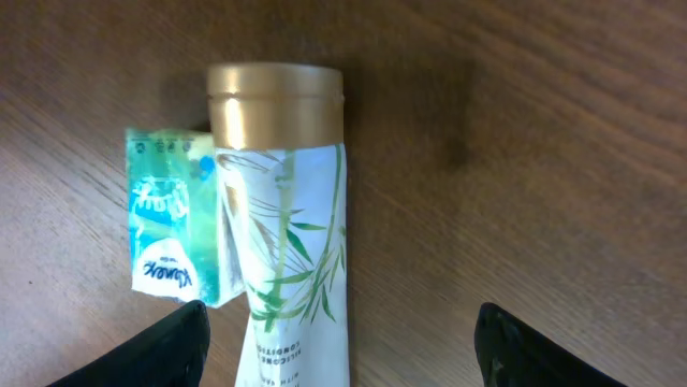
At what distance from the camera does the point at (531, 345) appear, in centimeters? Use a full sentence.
From where the picture was taken, the point at (531, 345) is about 6.9 cm away.
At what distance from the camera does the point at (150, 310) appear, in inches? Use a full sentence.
The point at (150, 310) has a depth from the camera of 7.8 in.
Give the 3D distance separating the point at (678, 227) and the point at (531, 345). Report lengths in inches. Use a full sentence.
The point at (531, 345) lies at a distance from the point at (678, 227) of about 3.8 in.
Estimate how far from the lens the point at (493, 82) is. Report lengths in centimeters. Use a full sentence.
Looking through the camera, the point at (493, 82) is about 13.3 cm away.
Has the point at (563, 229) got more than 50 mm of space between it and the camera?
yep
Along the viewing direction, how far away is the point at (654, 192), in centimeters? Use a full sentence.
Seen from the camera, the point at (654, 192) lies at a depth of 12.2 cm.
